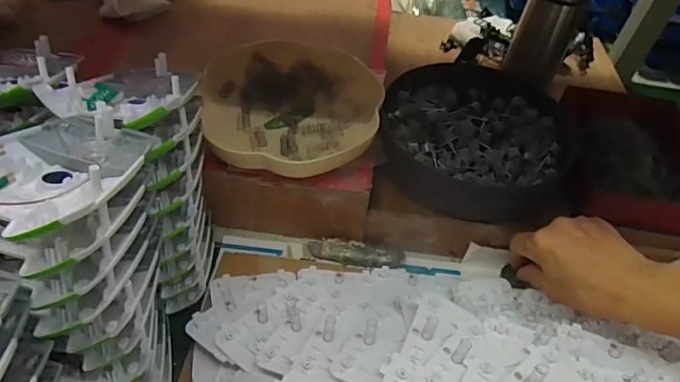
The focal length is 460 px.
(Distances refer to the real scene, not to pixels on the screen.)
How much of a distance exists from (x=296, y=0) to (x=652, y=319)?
0.607m

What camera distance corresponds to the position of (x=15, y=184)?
266 millimetres

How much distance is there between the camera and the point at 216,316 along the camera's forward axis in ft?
1.345

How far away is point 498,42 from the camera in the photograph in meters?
0.683

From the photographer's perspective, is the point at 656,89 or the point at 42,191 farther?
the point at 656,89

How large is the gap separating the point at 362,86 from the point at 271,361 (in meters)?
0.312

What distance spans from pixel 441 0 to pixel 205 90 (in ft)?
2.049

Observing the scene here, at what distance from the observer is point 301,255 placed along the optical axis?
502mm

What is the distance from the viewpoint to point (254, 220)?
0.505 meters

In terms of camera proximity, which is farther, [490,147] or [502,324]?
[490,147]

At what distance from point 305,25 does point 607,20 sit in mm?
591

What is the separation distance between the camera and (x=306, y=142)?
477 mm

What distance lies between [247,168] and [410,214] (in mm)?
174

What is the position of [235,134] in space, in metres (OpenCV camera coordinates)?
(-0.110, -0.060, 0.478)

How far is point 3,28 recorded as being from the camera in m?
0.588

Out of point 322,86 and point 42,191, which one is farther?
point 322,86

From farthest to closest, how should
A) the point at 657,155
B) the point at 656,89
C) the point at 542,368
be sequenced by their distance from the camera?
the point at 656,89, the point at 657,155, the point at 542,368

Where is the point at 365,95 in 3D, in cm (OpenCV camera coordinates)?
(2.8, -10.8, 51.7)

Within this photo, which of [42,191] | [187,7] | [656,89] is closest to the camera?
[42,191]

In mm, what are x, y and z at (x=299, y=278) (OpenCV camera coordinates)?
(-41, 89, 461)

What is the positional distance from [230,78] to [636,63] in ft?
2.210

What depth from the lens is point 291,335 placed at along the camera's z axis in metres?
0.379

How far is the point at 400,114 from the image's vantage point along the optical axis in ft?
1.713
